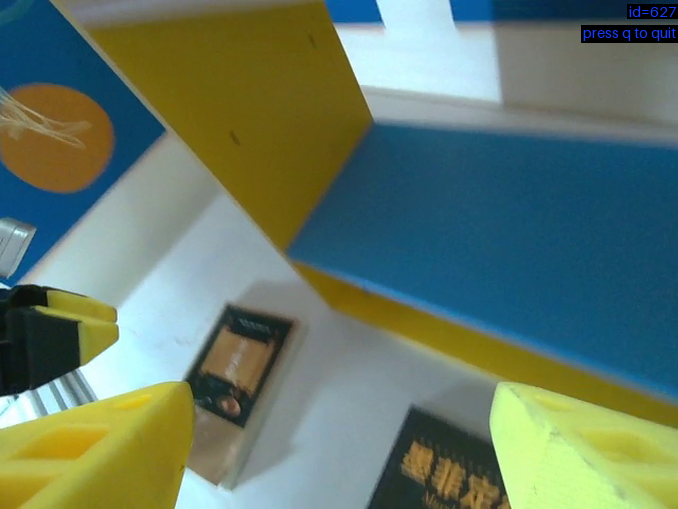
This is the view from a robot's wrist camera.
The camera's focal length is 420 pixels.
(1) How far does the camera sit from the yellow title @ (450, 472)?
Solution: around 37.6 cm
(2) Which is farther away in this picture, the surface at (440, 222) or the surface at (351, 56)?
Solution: the surface at (351, 56)
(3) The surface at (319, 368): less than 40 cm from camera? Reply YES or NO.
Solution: NO
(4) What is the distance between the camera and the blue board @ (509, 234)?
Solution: around 34.2 cm
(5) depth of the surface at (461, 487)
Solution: around 36.5 cm
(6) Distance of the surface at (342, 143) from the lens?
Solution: around 46.4 cm
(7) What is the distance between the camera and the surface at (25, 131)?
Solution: around 60.1 cm
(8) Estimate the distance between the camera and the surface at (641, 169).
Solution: around 32.4 cm
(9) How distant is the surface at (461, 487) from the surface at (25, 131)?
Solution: around 72.4 cm
